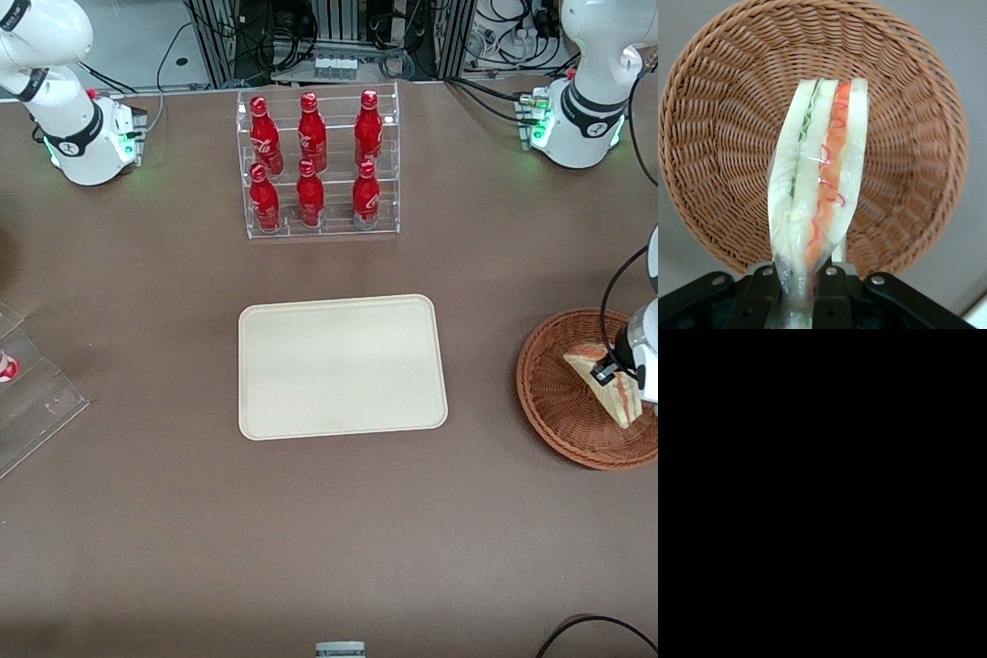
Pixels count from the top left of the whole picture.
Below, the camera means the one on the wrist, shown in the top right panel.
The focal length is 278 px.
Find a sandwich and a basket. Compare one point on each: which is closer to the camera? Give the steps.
Sandwich: pixel (816, 187), depth: about 14.4 cm
Basket: pixel (713, 128), depth: about 30.6 cm
Comparison: 14.4 < 30.6
Closer: sandwich
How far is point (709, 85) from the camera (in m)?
0.276
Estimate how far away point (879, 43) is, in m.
0.239
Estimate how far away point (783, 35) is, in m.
0.263
